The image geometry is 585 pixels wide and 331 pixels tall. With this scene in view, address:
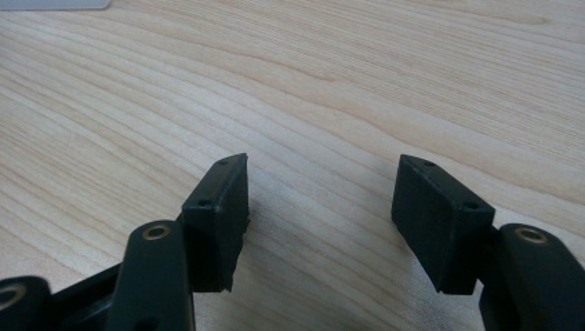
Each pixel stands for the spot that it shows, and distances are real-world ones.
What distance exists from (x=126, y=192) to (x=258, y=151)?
2.06 inches

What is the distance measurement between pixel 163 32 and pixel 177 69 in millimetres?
31

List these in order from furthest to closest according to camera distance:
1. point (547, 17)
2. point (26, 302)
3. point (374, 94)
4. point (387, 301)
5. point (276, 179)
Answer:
point (547, 17), point (374, 94), point (276, 179), point (387, 301), point (26, 302)

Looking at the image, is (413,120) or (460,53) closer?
(413,120)

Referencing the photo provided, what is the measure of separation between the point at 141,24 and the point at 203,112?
76mm

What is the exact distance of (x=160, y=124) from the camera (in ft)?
0.421

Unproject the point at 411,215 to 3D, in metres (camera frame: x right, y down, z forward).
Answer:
(0.033, 0.014, 0.082)

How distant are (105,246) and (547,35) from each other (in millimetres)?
228

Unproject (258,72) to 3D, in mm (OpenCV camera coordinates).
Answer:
(-16, -45, 144)

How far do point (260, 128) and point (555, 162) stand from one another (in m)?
0.120

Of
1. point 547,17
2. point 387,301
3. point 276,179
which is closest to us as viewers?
point 387,301

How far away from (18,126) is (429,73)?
0.613 ft

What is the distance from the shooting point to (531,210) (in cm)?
10.9

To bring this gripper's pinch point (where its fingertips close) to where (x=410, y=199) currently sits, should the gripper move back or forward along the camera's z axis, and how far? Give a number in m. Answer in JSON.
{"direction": "back", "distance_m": 0.029}

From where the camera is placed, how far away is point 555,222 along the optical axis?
0.350 ft

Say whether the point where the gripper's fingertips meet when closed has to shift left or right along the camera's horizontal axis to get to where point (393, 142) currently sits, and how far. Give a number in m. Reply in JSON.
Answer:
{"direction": "right", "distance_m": 0.033}

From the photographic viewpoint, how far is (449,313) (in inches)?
3.62

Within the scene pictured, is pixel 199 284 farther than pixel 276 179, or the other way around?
pixel 276 179

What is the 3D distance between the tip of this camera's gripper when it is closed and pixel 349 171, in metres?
0.015

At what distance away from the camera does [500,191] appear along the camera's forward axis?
0.113 m

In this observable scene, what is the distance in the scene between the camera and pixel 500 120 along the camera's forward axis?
0.425 ft

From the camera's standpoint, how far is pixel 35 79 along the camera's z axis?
5.61 inches

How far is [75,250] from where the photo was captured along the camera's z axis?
101 millimetres

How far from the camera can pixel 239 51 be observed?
0.152m

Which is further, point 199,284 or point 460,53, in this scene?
point 460,53

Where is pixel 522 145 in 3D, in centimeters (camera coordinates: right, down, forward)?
(9.5, -0.8, 12.3)

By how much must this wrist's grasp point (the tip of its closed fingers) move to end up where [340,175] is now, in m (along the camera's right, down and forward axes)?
(0.010, -0.002, 0.004)
